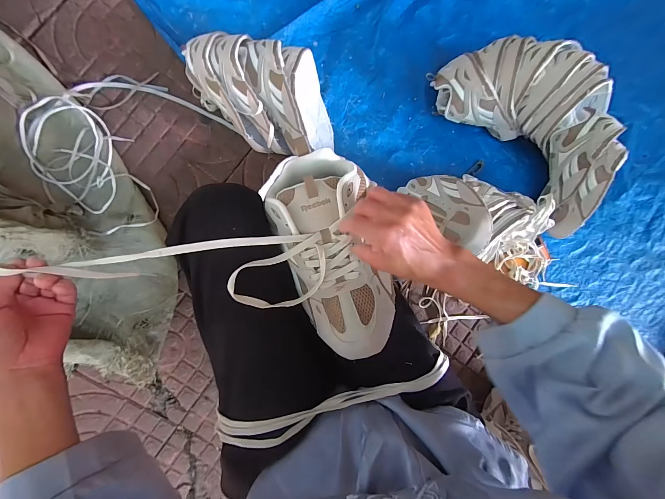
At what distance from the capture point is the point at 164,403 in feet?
2.213

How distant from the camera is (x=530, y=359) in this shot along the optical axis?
284 mm

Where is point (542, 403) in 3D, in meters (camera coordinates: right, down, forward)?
(0.219, 0.161, 0.309)

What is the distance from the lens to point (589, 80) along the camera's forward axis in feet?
1.915

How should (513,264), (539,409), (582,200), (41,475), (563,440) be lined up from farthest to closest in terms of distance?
(513,264), (582,200), (539,409), (563,440), (41,475)

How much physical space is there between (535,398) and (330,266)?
26.1 cm

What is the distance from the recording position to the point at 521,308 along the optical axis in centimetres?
28.0

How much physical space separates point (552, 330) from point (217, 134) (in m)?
0.724

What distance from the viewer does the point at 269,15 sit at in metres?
0.714

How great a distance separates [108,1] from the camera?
2.197ft

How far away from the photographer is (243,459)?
348mm

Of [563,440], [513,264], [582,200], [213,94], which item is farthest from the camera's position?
[513,264]

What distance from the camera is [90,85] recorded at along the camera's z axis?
65.4cm

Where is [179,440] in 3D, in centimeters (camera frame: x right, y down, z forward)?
(-35.3, 44.1, 68.1)

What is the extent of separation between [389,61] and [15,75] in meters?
0.796

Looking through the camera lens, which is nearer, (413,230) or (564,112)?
(413,230)

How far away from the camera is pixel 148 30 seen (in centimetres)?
67.7

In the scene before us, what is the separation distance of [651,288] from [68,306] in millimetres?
1220

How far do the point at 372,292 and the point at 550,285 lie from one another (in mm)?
656

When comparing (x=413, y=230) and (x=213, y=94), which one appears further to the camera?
(x=213, y=94)

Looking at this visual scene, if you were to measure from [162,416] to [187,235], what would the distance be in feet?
1.883

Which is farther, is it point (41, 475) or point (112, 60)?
point (112, 60)

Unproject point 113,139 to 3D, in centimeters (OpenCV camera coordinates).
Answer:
(-48.6, -24.4, 65.5)
